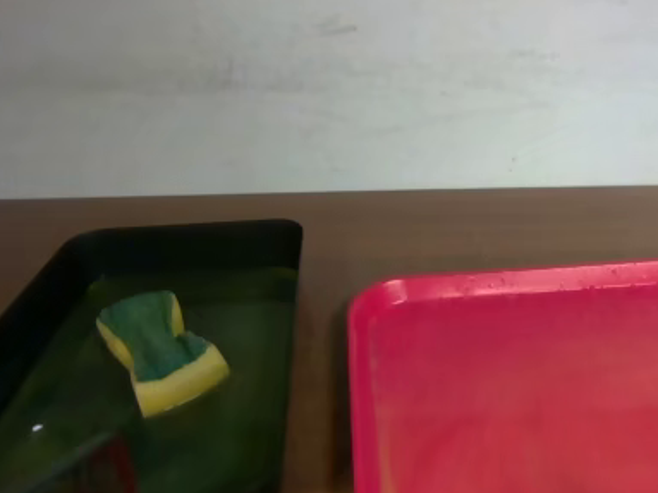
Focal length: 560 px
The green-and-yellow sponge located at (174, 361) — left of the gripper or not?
Yes
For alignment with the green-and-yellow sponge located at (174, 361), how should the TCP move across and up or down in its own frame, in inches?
5.5 inches to the left; 5.0 inches down
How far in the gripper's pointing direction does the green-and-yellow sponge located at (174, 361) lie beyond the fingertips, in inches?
Roughly 7.9 inches
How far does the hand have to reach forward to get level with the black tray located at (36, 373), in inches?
Roughly 8.7 inches
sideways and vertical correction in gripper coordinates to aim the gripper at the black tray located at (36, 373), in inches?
9.6 inches to the left; 6.0 inches down
